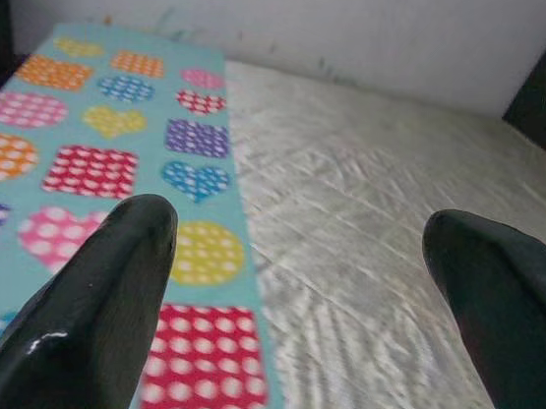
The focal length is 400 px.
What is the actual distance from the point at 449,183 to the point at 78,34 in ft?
3.455

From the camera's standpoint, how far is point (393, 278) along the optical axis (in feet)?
2.155

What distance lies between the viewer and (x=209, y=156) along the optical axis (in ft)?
2.607

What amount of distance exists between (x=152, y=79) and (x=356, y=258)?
0.678 meters

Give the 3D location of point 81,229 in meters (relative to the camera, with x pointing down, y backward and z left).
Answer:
(0.035, -0.554, 0.265)

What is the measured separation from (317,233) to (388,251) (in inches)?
5.21

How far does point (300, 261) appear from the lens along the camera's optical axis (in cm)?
63.3

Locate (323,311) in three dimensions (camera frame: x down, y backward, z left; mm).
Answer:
(150, -563, -71)

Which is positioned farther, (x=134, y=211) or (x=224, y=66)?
(x=224, y=66)

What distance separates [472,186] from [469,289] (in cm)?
107.4

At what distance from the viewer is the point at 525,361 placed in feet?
0.218

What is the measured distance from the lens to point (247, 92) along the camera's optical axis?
1.112 meters

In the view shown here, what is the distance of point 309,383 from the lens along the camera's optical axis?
471 mm

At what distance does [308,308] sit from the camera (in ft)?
1.840

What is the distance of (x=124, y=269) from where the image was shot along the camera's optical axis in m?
0.069

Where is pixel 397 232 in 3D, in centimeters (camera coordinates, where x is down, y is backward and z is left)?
(5.4, -76.8, -24.1)

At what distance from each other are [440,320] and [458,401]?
129 mm

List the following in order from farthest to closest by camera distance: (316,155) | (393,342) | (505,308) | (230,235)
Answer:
(316,155)
(230,235)
(393,342)
(505,308)

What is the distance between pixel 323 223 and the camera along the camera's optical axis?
2.389 ft

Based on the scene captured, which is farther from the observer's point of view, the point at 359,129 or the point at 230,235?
the point at 359,129

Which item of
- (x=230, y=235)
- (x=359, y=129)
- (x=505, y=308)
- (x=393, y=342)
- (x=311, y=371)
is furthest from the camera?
(x=359, y=129)

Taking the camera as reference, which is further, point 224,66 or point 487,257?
point 224,66

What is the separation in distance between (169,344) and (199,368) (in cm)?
4.4
